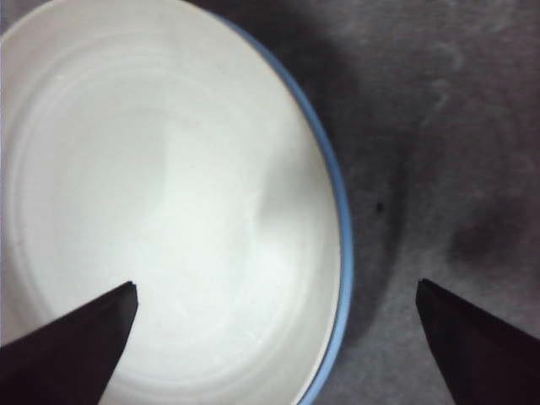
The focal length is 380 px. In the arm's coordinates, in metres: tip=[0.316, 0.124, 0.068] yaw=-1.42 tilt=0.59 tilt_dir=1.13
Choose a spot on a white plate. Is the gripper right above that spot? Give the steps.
White plate: at (164, 162)
Spot straight below the gripper: (316, 273)
Gap right in the picture ≈ -0.078 m
Gap up in the picture ≈ 0.043 m
Picture right, in the arm's axes = (cos(yaw), sin(yaw)) = (cos(-1.42), sin(-1.42)) = (0.150, -0.989)
Picture up, in the arm's axes = (-sin(yaw), cos(yaw)) = (0.989, 0.150)
Move = gap right × picture right + gap up × picture up = -0.078 × (0.150, -0.989) + 0.043 × (0.989, 0.150) = (0.031, 0.084) m
Goal = tip + move = (0.316, 0.124) + (0.031, 0.084) = (0.347, 0.208) m
Length of the move = √(0.031² + 0.084²) = 0.090 m
Lined up (within 0.02 m)? 0.090 ≥ 0.02, so no
